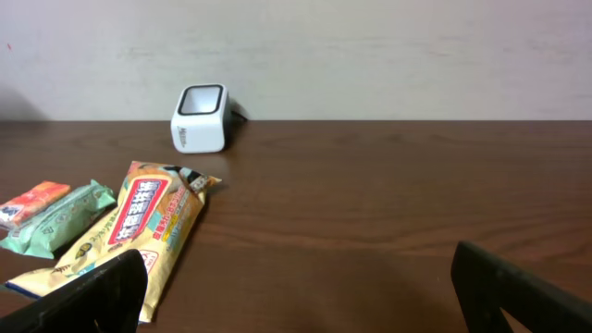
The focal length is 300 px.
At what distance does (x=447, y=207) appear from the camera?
0.362 m

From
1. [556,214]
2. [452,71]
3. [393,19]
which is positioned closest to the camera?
[556,214]

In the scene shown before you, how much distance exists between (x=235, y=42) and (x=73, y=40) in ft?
1.101

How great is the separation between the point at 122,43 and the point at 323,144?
1.452ft

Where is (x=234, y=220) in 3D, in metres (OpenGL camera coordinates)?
(-0.072, -0.068, -0.366)

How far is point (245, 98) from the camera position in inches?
24.02

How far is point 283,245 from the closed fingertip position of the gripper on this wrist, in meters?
0.238

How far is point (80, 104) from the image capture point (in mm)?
671

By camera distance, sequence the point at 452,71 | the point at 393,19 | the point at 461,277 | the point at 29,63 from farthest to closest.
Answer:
1. the point at 29,63
2. the point at 452,71
3. the point at 393,19
4. the point at 461,277

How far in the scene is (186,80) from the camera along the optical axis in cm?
60.6

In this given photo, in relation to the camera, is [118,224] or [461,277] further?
[118,224]

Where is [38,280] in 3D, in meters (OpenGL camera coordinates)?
(-0.223, -0.101, -0.260)

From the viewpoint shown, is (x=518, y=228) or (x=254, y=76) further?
(x=254, y=76)

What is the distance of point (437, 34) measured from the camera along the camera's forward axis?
507 millimetres

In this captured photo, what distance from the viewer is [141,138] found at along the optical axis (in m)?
0.590

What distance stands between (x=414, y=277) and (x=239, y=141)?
1.237 feet

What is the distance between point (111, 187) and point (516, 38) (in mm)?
691

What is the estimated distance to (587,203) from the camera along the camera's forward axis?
353 millimetres

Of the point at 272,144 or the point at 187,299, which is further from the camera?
the point at 272,144

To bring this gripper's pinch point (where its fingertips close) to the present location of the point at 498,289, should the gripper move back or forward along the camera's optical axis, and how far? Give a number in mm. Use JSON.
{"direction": "back", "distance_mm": 21}

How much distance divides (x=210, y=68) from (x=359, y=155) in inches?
13.29

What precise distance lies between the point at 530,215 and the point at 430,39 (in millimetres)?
325

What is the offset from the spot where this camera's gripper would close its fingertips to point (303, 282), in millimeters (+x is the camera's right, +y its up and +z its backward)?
(10, -77, -190)

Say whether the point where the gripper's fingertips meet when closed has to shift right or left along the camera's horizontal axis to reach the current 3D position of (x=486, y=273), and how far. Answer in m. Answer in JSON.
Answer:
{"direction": "right", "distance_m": 0.050}

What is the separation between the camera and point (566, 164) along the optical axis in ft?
1.391

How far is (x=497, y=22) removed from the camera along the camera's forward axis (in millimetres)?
487

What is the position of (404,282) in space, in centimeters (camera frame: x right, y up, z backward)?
(10.4, -10.9, -27.8)
